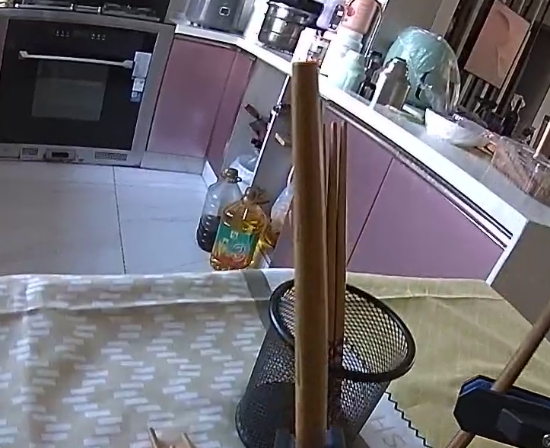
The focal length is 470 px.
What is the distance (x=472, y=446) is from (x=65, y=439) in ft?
0.999

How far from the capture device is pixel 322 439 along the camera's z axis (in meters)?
0.097

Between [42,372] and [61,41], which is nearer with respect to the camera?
[42,372]

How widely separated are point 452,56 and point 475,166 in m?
0.885

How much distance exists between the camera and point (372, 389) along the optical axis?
23.2 centimetres

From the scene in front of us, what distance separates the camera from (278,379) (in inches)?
9.70

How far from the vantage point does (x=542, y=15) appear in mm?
3413

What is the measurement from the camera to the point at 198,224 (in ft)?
6.798

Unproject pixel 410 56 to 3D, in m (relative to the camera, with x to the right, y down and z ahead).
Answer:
(0.486, -0.647, 1.631)

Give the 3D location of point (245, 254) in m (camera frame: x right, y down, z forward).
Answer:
(-0.110, 0.113, 1.747)

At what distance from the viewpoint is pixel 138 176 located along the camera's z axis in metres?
2.327

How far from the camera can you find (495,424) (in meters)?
0.151

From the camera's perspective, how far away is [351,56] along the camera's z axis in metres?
1.530

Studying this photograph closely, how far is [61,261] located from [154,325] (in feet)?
4.546

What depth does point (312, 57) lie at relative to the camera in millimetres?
1880

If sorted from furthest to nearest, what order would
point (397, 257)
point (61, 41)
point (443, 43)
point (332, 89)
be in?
point (61, 41) → point (443, 43) → point (332, 89) → point (397, 257)

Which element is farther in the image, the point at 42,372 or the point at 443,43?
the point at 443,43

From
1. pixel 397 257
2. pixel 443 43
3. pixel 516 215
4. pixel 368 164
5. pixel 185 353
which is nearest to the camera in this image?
pixel 185 353

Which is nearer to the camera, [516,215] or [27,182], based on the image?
[516,215]

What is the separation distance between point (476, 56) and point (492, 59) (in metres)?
0.175

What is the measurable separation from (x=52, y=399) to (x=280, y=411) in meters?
0.144

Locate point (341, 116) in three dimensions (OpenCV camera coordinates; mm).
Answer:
(188, -319, 1350)

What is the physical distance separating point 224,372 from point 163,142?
2224 mm
